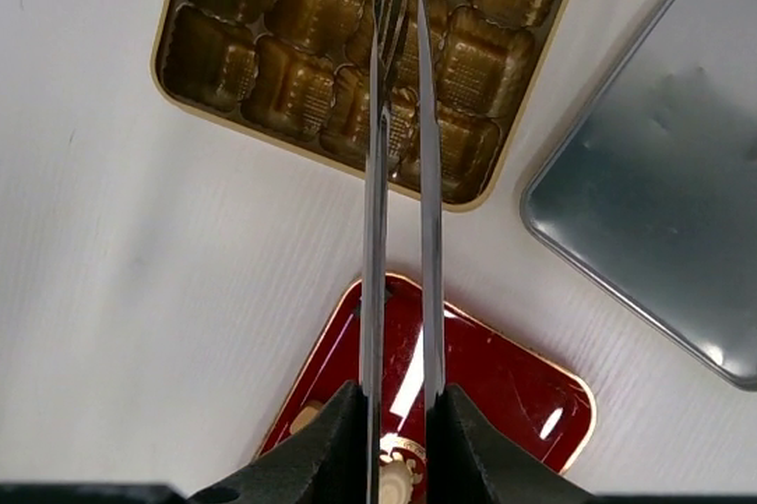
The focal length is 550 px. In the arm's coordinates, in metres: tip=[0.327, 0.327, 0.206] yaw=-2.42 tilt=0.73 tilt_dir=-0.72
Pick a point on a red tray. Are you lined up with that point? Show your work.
Red tray: pixel (535, 399)
Going straight down, the gripper lands at: (442, 313)
Gap right in the picture ≈ 0.058 m
Gap up in the picture ≈ -0.054 m
Picture right, in the arm's axes = (cos(yaw), sin(yaw)) = (cos(-2.42), sin(-2.42)) = (-0.751, -0.661)
Picture up, in the arm's axes = (-sin(yaw), cos(yaw)) = (0.661, -0.751)
Move = gap right · picture right + gap up · picture up = 0.058 · (-0.751, -0.661) + (-0.054) · (0.661, -0.751) = (-0.079, 0.002) m
Target = tip + move = (0.327, 0.327) + (-0.079, 0.002) = (0.248, 0.329) m
Distance to move = √((-0.079)² + 0.002²) = 0.079 m
Lined up (within 0.02 m)? 0.079 ≥ 0.02, so no
